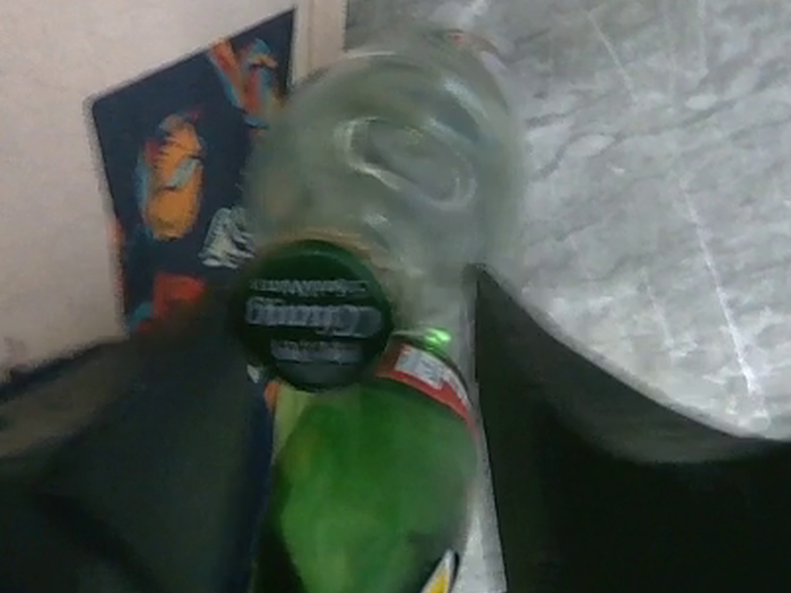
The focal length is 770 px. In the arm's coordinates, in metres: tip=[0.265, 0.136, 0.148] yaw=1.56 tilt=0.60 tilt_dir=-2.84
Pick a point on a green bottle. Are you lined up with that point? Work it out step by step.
Green bottle: pixel (375, 470)
Where the gripper would land if lowered straight down: (360, 285)
Offset right in the image ≈ -0.012 m
Offset up in the image ≈ -0.091 m
Image right, in the arm's axes = (cos(yaw), sin(yaw)) = (cos(1.56), sin(1.56)) = (0.011, 1.000)
Image up, in the arm's axes = (-sin(yaw), cos(yaw)) = (-1.000, 0.011)
Move = offset right × image right + offset up × image up = -0.012 × (0.011, 1.000) + (-0.091) × (-1.000, 0.011) = (0.091, -0.013) m
Target = tip + move = (0.265, 0.136) + (0.091, -0.013) = (0.356, 0.123) m
Length of the move = √(0.091² + (-0.013)²) = 0.092 m
Lined up (within 0.02 m)? 0.092 ≥ 0.02, so no
